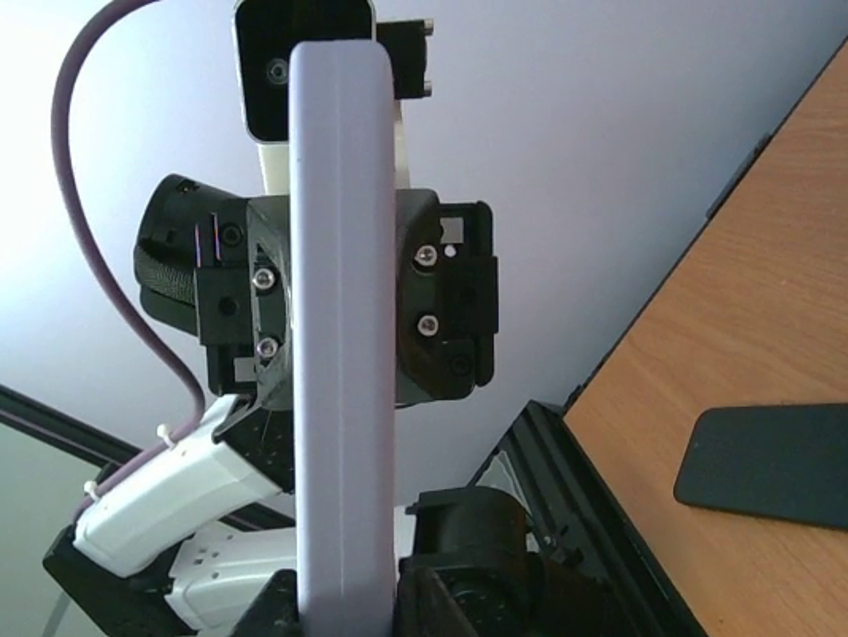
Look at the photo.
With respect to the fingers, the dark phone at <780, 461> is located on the right.
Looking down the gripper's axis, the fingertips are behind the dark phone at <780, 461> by 23.0 centimetres.
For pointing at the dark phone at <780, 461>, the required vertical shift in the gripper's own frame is down.
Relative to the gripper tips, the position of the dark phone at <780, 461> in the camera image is higher.
